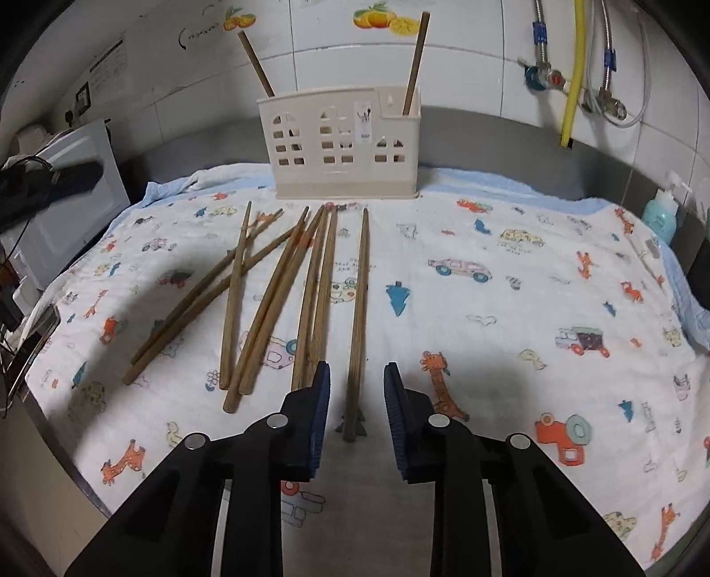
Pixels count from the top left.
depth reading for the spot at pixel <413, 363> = 16.0 centimeters
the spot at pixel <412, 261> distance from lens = 22.9 centimeters
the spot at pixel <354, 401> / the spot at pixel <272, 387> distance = 5.1 centimeters
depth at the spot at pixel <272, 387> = 15.4 centimeters
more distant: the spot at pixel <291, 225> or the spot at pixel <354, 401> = The spot at pixel <291, 225>
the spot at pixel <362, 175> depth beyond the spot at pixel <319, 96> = 7.1 centimeters
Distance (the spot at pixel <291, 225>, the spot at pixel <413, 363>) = 20.7 centimeters
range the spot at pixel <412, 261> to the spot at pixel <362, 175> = 14.7 centimeters
